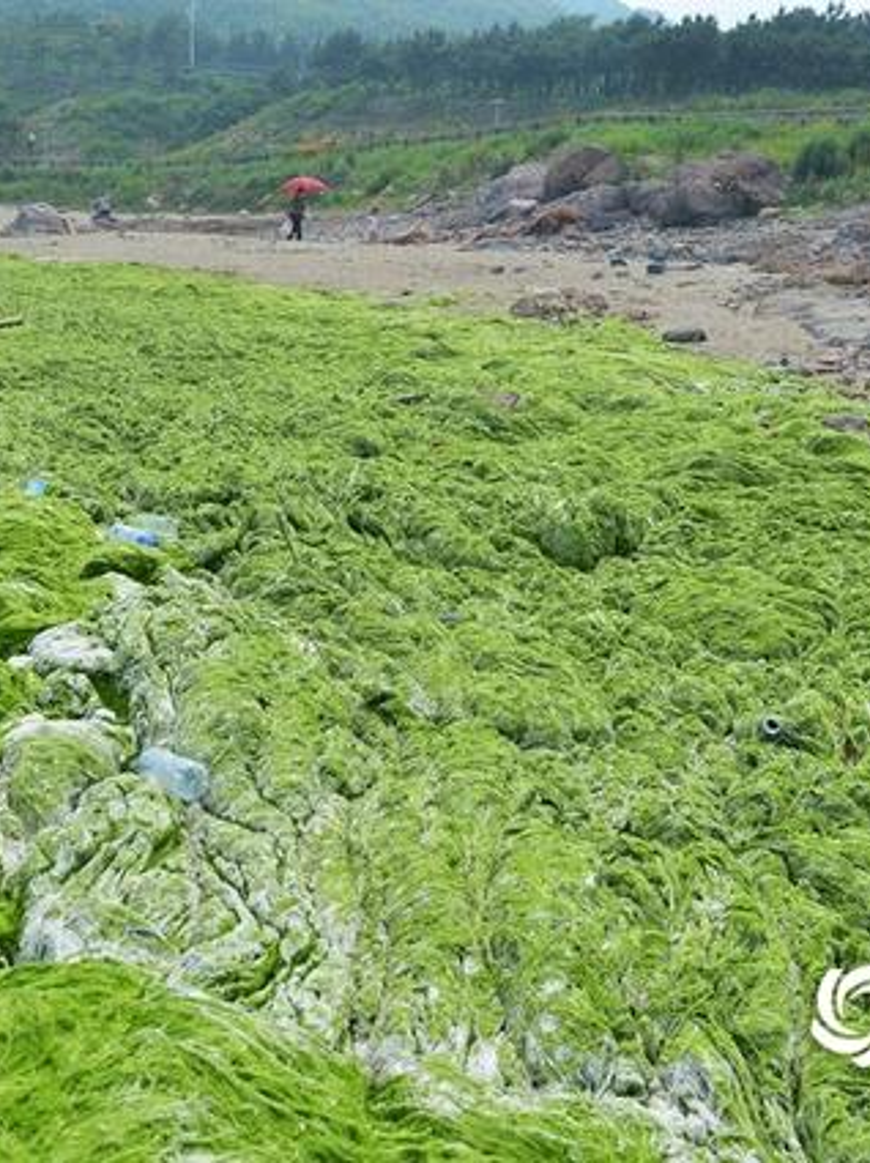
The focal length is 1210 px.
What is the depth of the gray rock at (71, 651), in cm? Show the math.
Edge pixels: (26, 647), (116, 654)
Physical span ~ 29.8 cm
Apparent span = sqrt((116 - 26)**2 + (654 - 647)**2) = 90 px
Depth = focal length * physical span / apparent span = 1210 * 29.8 / 90 = 400.6 cm
